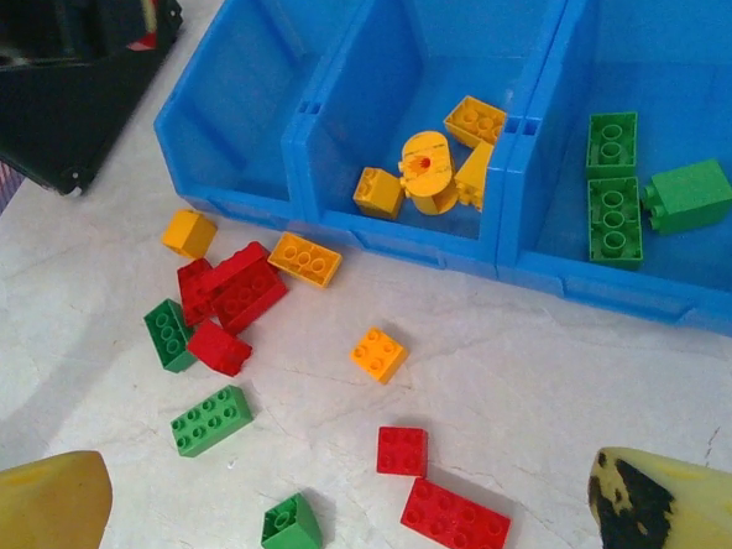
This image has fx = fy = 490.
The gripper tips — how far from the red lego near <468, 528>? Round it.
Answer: approx. 25 cm
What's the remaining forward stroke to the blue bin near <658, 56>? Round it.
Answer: approx. 36 cm
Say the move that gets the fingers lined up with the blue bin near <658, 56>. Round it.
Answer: 25 cm to the right; 7 cm up
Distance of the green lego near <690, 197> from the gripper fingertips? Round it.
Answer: approx. 33 cm
